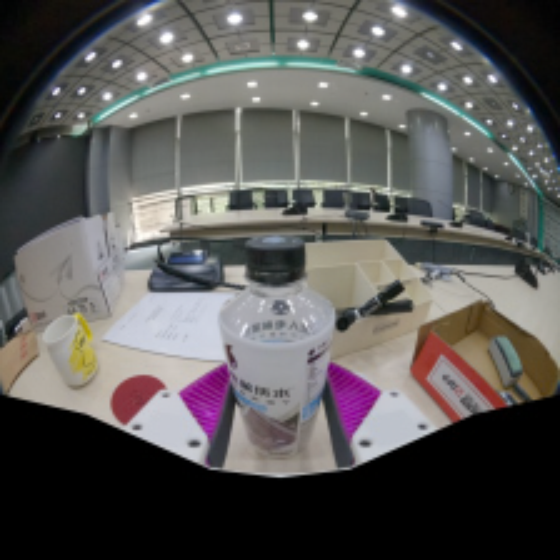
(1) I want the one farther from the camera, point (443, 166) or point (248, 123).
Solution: point (248, 123)
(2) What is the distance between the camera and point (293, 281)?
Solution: 0.3 ft
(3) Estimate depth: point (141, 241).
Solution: 14.3 ft
